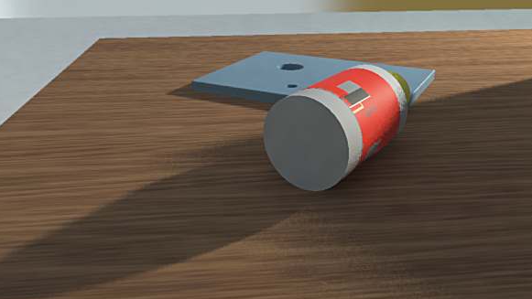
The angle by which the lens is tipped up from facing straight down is 67 deg.
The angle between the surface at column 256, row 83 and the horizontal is 0 deg.
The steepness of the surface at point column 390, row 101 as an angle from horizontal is 62 deg.
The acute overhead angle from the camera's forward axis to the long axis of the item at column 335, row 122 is 36 deg.
